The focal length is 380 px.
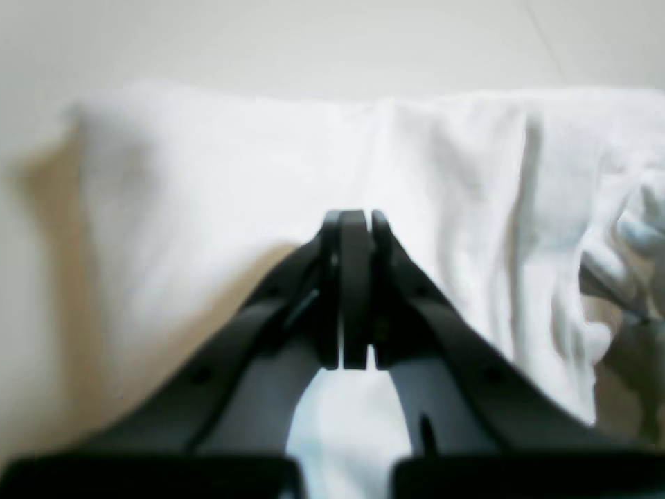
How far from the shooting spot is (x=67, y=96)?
143 millimetres

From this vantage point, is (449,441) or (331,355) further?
(331,355)

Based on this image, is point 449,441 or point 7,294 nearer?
point 449,441

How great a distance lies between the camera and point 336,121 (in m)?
0.177

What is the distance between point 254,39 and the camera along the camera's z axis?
0.570ft

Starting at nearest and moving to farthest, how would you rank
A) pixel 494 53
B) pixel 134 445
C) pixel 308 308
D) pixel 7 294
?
pixel 134 445
pixel 308 308
pixel 7 294
pixel 494 53

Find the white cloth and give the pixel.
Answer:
(330, 202)

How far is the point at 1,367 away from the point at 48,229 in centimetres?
4.7

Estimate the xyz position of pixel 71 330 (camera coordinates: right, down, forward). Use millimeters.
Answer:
(-90, 28, 135)

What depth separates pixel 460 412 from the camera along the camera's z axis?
0.060 metres

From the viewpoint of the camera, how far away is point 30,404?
5.00 inches

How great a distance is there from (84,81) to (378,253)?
0.130 metres

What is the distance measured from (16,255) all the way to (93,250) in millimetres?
24

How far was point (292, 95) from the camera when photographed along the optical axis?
0.176m

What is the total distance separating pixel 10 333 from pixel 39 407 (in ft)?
0.086

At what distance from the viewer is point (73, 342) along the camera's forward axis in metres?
0.134

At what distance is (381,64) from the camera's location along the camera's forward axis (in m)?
0.197

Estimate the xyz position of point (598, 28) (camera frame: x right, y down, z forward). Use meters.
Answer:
(0.208, -0.173, 0.281)
